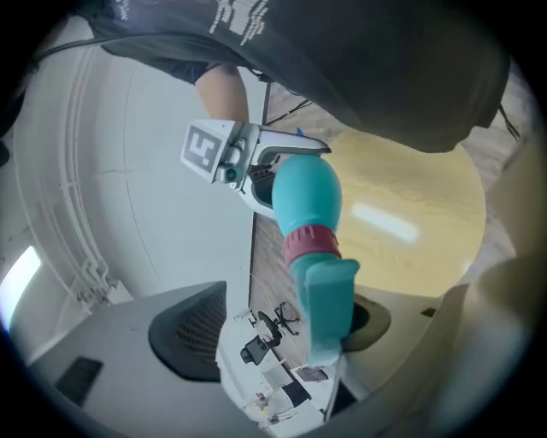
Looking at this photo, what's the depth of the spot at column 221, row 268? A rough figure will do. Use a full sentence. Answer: The z-distance from the camera to the spot at column 221, row 268 is 343 cm.
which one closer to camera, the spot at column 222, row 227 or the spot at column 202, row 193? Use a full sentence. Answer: Between the spot at column 222, row 227 and the spot at column 202, row 193, the lens is nearest to the spot at column 202, row 193.
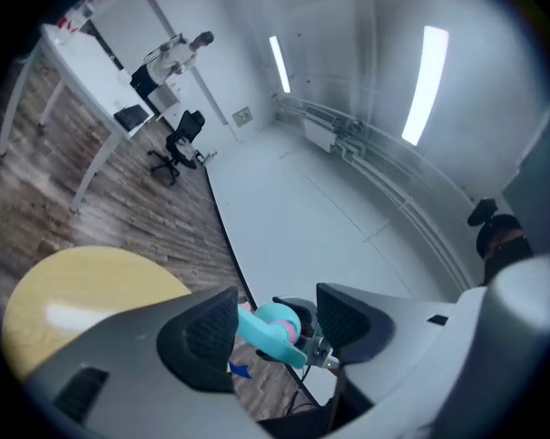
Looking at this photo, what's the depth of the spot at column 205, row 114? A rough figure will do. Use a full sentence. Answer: The z-distance from the camera to the spot at column 205, row 114 is 387 cm.
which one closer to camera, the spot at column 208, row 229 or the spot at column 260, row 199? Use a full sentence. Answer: Between the spot at column 208, row 229 and the spot at column 260, row 199, the lens is nearest to the spot at column 208, row 229.
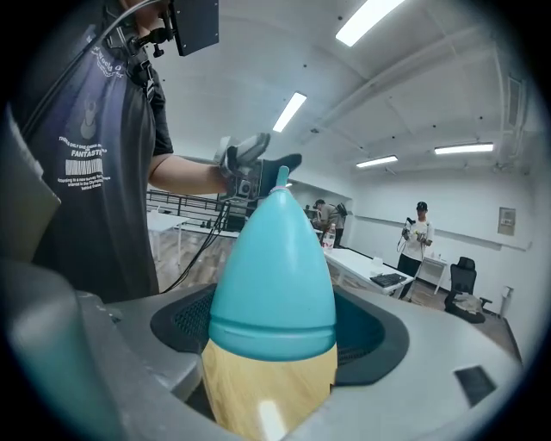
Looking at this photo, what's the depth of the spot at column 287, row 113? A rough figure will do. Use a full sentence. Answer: The z-distance from the camera to the spot at column 287, row 113 is 249 cm.
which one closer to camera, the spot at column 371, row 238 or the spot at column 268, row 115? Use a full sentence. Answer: Between the spot at column 371, row 238 and the spot at column 268, row 115, the lens is nearest to the spot at column 268, row 115.
